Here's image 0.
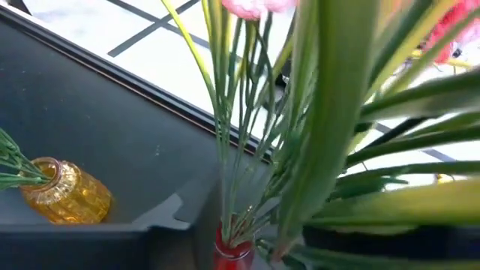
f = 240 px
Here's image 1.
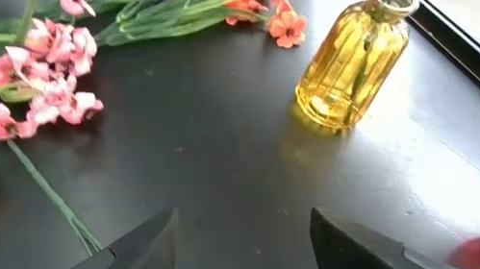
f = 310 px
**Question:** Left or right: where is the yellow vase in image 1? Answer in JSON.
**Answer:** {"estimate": "right"}

